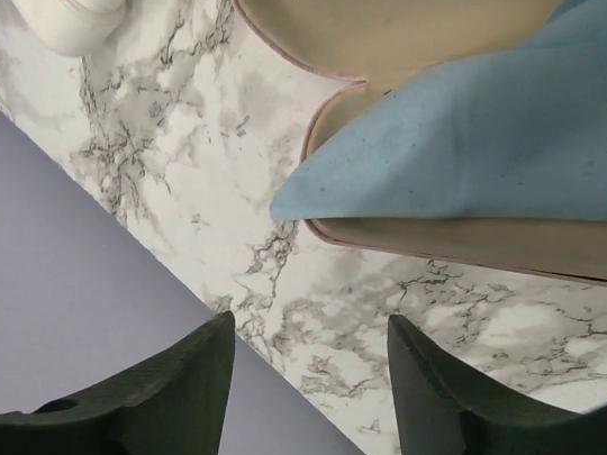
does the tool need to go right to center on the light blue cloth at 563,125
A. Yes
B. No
A. Yes
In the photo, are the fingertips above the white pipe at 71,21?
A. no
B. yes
A. no
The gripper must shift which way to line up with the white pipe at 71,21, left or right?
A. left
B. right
A. left
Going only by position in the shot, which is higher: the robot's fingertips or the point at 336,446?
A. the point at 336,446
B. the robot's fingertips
B. the robot's fingertips
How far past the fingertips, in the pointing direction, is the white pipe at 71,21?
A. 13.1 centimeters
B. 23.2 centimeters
A. 13.1 centimeters
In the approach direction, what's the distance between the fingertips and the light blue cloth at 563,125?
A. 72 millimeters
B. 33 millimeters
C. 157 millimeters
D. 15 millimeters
B. 33 millimeters
